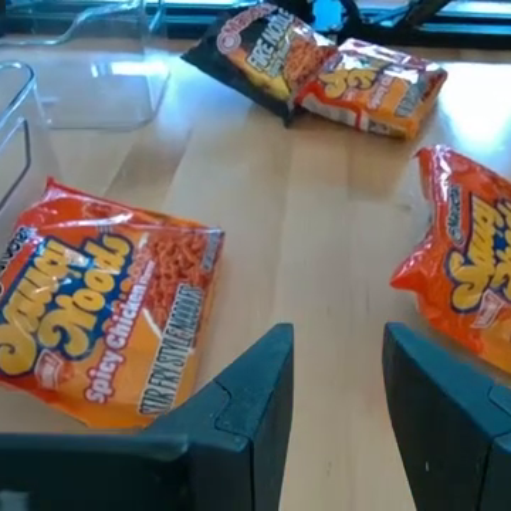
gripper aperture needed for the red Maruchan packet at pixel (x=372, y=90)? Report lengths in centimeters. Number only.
10.7
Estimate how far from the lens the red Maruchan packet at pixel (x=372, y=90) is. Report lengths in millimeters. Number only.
399
